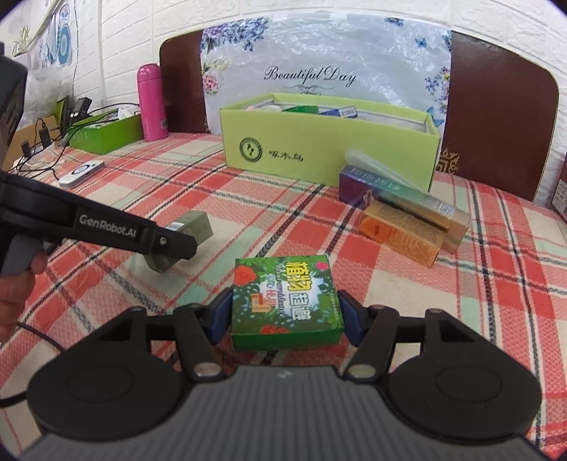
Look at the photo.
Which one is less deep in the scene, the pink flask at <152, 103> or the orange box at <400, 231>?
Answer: the orange box
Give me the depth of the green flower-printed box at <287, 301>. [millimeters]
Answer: 125 millimeters
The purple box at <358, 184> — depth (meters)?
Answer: 0.266 meters
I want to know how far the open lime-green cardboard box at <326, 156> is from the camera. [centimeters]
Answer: 29.9 centimeters
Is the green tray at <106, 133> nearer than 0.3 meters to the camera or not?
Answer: no
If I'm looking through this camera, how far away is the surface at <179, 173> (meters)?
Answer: 0.367 meters
